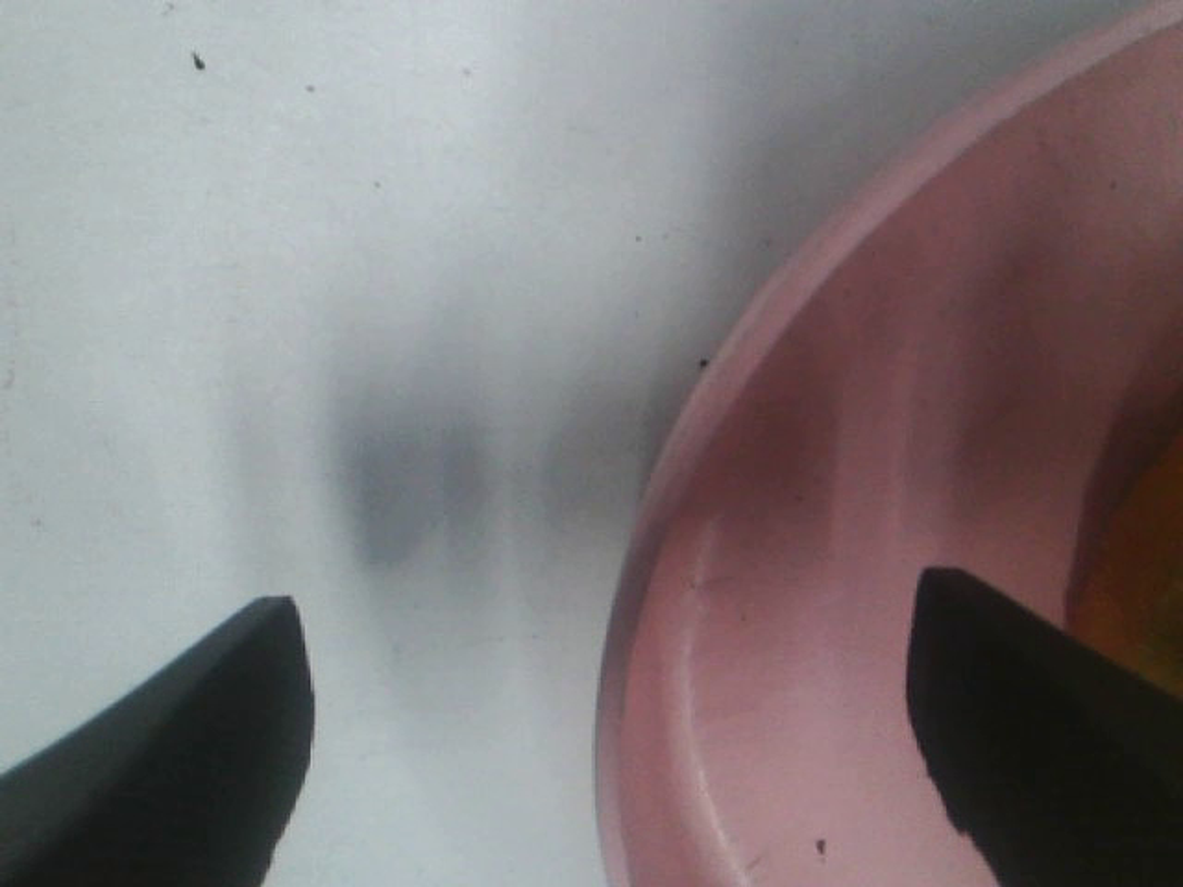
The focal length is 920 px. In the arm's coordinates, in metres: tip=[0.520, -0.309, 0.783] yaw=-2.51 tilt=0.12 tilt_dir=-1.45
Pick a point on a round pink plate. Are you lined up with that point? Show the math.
Round pink plate: at (651, 501)
Where the gripper would land: (585, 597)
Offset right in the image ≈ 0.009 m
Offset up in the image ≈ 0.016 m
Image right, in the arm's axes = (cos(yaw), sin(yaw)) = (cos(-2.51), sin(-2.51)) = (-0.807, -0.590)
Image up, in the arm's axes = (-sin(yaw), cos(yaw)) = (0.590, -0.807)
Move = offset right × image right + offset up × image up = 0.009 × (-0.807, -0.590) + 0.016 × (0.590, -0.807) = (0.002, -0.018) m
New position = tip + move = (0.520, -0.309) + (0.002, -0.018) = (0.522, -0.327) m
Length of the move = √(0.002² + (-0.018)²) = 0.018 m
Lined up (within 0.02 m)? 0.018 < 0.02, so yes
